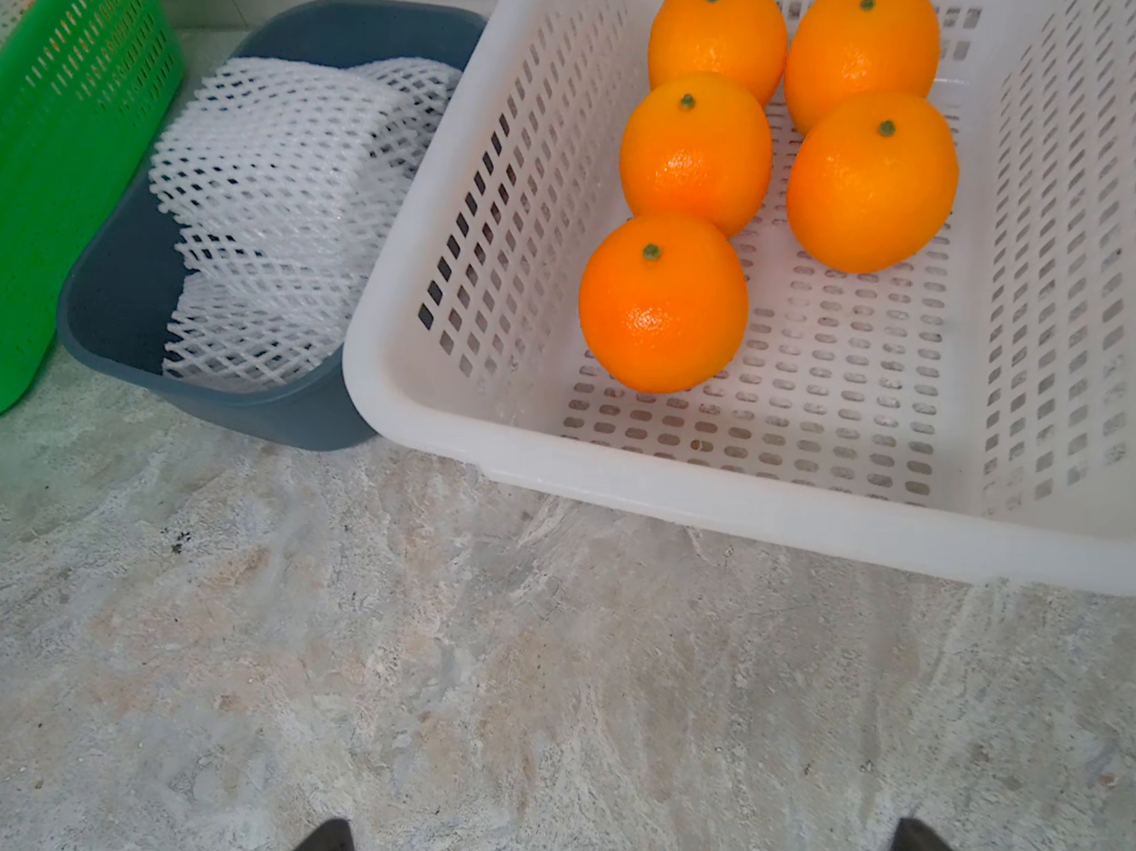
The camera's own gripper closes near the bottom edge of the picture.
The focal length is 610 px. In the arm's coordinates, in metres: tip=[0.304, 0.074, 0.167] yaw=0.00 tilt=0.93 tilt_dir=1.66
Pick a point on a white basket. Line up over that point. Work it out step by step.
White basket: at (804, 507)
Where the gripper would land: (661, 834)
Gap right in the picture: about 0.046 m
Gap up in the picture: about 0.076 m
Picture right, in the arm's axes = (cos(yaw), sin(yaw)) = (cos(0.00), sin(0.00)) = (1.000, 0.000)
Picture up, in the arm's axes = (-sin(yaw), cos(yaw)) = (0.000, 1.000)
Move = gap right * picture right + gap up * picture up = 0.046 * (1.000, 0.000) + 0.076 * (0.000, 1.000) = (0.046, 0.076) m
New position = tip + move = (0.304, 0.074) + (0.046, 0.076) = (0.350, 0.150) m
Distance to move = sqrt(0.046^2 + 0.076^2) = 0.089 m
Lined up to begin with (within 0.02 m)? 0.089 >= 0.02, so no
